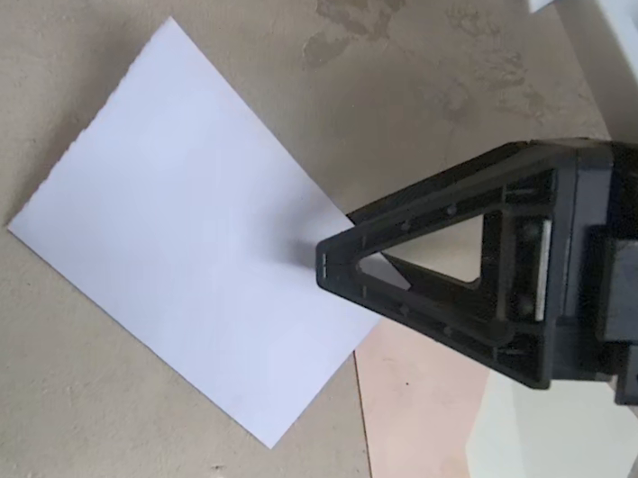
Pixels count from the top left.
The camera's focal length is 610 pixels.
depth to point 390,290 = 203 mm
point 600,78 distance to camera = 194 mm
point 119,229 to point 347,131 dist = 134 mm
